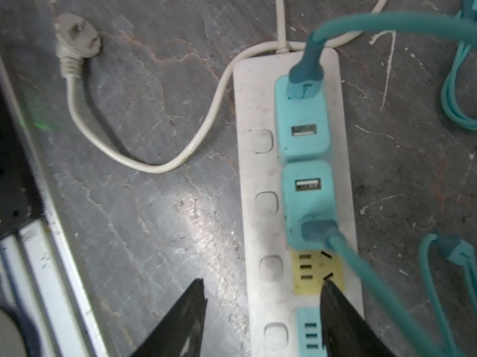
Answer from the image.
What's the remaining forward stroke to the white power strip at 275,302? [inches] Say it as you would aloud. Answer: one inch
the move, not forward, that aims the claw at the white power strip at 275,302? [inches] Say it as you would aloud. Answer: right: zero inches, down: two inches
